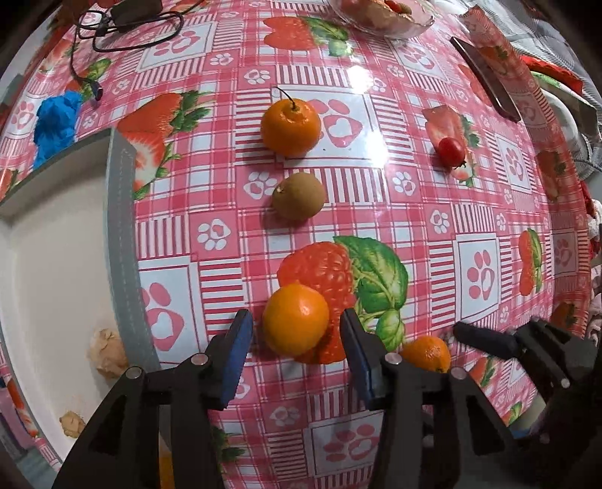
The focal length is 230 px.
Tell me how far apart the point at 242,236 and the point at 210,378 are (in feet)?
0.265

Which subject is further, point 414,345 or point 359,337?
point 414,345

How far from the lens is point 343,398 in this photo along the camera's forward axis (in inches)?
5.23

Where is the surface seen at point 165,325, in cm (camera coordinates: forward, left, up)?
(12.1, 7.9, -4.2)

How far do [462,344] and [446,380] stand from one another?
4.72 inches

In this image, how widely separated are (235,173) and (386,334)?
0.140m

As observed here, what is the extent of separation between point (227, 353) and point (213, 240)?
6.9 centimetres

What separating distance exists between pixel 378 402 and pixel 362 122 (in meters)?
0.167

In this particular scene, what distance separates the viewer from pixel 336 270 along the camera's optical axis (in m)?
0.135

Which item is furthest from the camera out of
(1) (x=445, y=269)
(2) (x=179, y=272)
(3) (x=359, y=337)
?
(1) (x=445, y=269)

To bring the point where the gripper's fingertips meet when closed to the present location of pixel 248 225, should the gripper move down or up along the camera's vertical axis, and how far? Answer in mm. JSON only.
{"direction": "up", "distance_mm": 53}

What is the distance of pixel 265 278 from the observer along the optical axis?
130 millimetres

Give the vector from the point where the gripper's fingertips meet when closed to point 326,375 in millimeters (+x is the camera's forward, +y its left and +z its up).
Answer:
(1, -20, -40)

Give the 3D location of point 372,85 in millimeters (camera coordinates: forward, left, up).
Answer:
(145, -64, 142)

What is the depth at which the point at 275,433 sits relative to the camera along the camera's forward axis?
126mm

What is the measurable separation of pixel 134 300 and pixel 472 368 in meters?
0.268

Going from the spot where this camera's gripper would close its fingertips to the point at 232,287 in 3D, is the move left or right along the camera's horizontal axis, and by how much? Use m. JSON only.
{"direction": "left", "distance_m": 0.036}

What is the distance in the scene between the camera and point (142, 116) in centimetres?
12.2

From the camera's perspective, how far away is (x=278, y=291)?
0.119 metres

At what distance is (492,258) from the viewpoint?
155mm

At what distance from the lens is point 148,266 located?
0.398 ft

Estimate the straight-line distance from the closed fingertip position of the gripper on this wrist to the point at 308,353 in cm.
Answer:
2.5

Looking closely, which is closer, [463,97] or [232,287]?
[232,287]

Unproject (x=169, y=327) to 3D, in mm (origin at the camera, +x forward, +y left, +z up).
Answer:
(121, 77, -43)

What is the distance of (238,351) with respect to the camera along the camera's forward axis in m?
0.089

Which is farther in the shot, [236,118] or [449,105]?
[449,105]

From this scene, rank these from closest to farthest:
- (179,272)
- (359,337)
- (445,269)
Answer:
(359,337) → (179,272) → (445,269)
